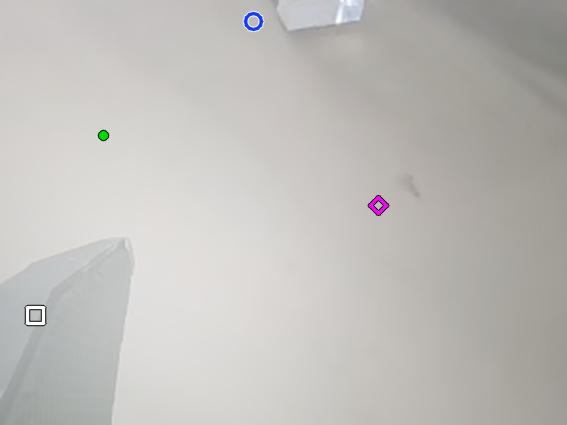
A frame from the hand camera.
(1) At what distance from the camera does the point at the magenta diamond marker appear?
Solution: approximately 24.1 centimeters
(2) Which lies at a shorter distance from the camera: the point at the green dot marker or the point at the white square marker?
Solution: the point at the white square marker
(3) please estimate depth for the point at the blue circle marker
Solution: approximately 28.0 centimeters
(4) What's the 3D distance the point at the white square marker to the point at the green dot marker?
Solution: approximately 18.1 centimeters
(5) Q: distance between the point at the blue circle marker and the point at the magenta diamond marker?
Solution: approximately 9.0 centimeters
